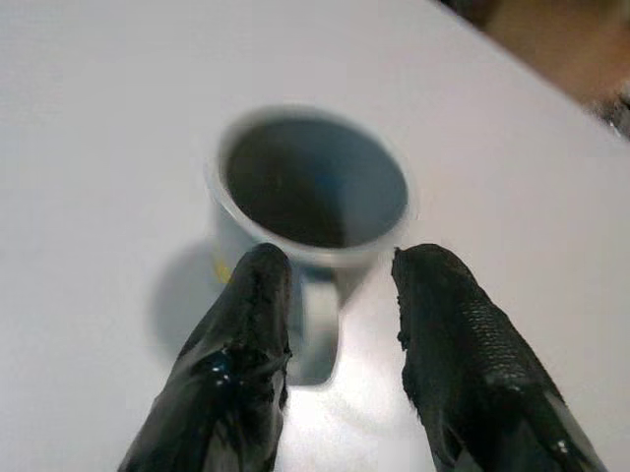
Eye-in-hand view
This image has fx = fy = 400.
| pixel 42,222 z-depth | 20.1cm. |
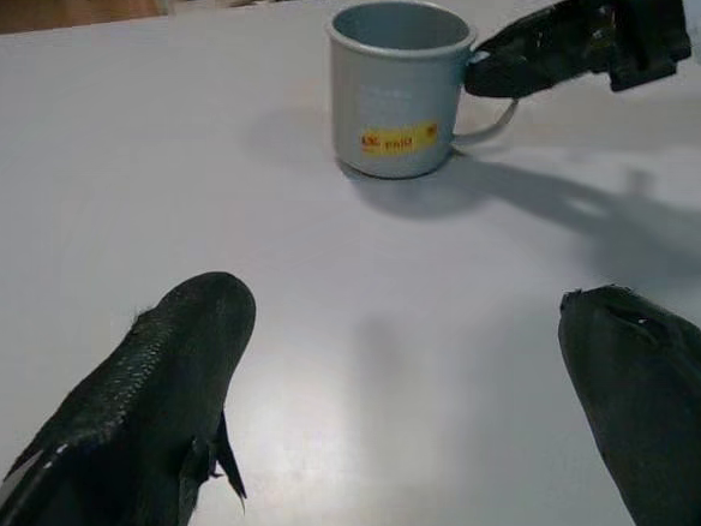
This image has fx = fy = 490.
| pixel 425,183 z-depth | 30.8cm. |
